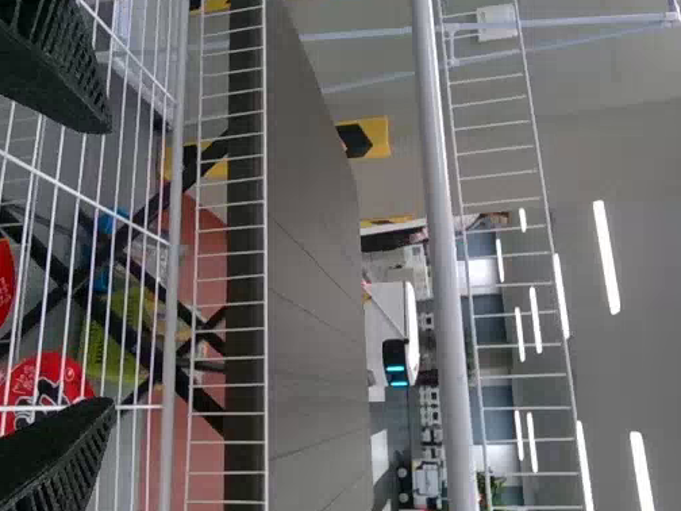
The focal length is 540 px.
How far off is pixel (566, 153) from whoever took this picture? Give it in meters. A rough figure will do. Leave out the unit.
1.8
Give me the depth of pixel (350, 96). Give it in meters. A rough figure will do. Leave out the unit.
1.7
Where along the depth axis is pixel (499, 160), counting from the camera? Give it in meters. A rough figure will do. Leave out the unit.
1.8
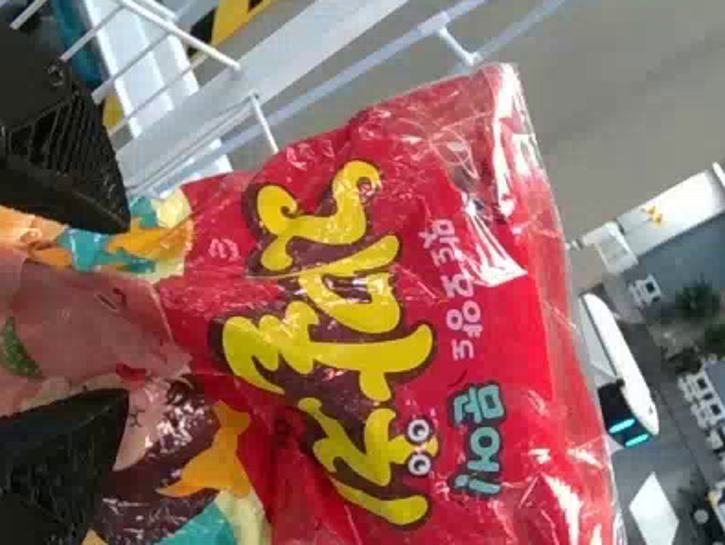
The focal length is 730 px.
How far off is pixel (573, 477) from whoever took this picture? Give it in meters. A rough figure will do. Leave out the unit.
0.2
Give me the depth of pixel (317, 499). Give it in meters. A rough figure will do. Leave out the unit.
0.2
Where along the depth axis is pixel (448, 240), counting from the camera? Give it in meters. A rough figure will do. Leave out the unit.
0.2
